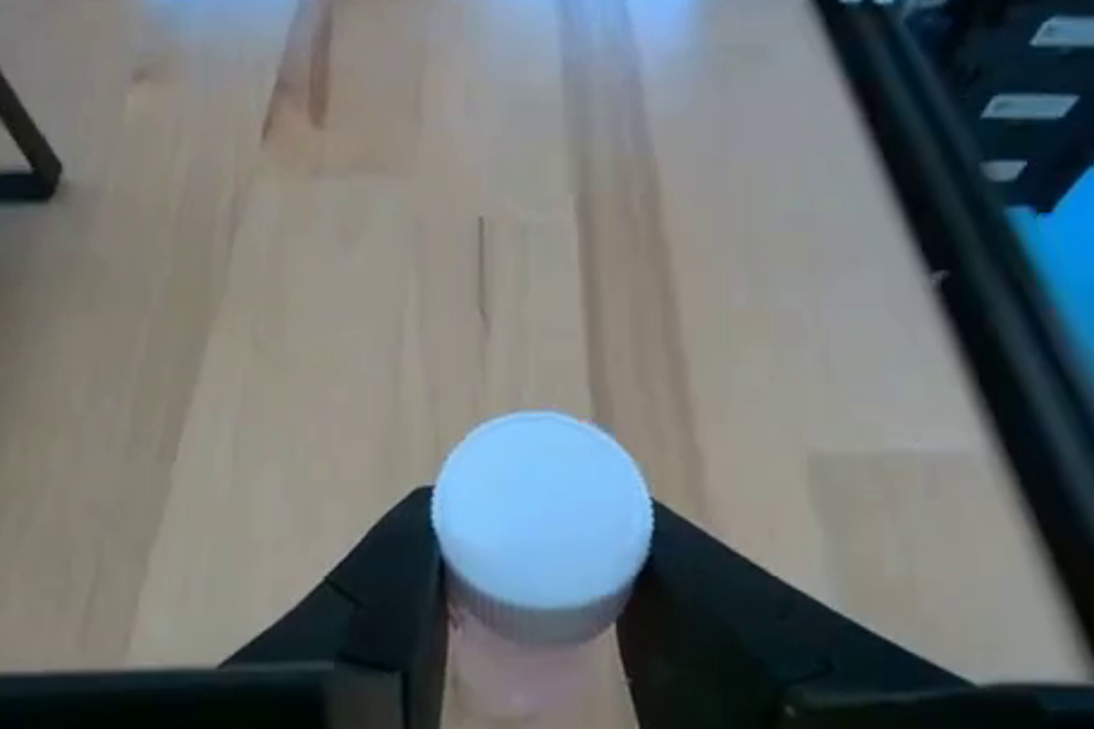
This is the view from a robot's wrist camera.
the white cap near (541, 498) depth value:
9 cm
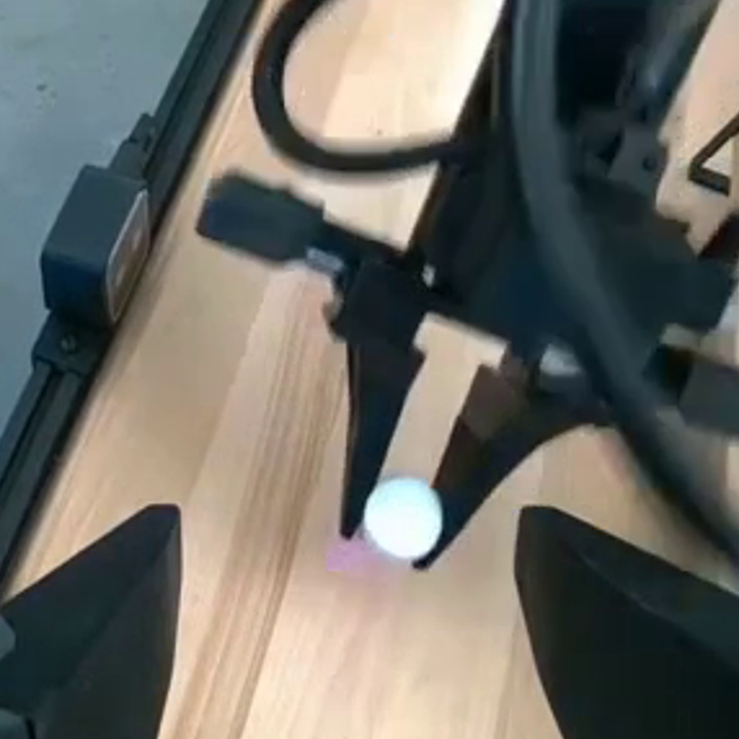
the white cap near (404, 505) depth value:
27 cm
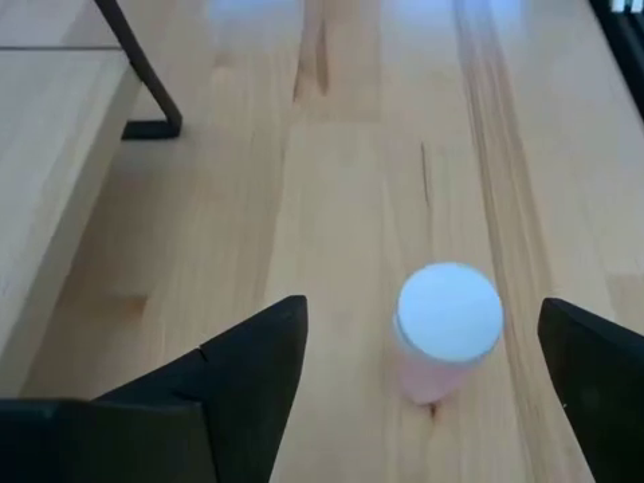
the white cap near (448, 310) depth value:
11 cm
